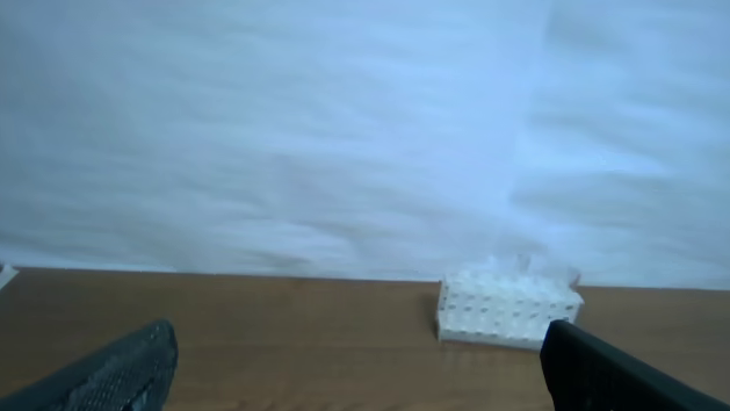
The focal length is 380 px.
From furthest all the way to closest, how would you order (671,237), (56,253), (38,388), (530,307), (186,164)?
(671,237)
(56,253)
(186,164)
(530,307)
(38,388)

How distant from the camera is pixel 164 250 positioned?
2.092 feet

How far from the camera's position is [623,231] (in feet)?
2.212

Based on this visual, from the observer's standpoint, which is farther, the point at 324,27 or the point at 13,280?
the point at 13,280

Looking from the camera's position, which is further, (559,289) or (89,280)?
(89,280)

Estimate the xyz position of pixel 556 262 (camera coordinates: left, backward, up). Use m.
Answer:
(-0.350, -0.690, -0.105)

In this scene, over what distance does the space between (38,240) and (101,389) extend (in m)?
0.743

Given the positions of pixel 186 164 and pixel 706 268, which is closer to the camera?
pixel 186 164

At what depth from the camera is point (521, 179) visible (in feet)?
2.051

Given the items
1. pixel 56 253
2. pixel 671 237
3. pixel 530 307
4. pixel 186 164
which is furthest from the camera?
pixel 671 237

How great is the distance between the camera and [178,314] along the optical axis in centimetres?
55.0

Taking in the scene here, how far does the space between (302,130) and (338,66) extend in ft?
0.356

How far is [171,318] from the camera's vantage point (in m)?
0.541

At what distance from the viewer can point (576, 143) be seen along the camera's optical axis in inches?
23.91

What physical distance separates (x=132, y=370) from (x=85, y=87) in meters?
0.612

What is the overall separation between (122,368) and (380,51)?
53.3 centimetres

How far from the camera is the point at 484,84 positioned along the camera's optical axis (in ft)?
1.854

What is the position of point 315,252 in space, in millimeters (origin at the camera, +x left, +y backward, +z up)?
(87, -654, -82)

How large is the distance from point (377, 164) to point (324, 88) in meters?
0.142

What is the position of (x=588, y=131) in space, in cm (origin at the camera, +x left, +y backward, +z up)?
(-35.7, -60.2, 11.7)

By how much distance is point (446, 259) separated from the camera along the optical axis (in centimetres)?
67.2

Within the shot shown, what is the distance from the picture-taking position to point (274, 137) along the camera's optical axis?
576mm

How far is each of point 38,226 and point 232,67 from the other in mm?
429
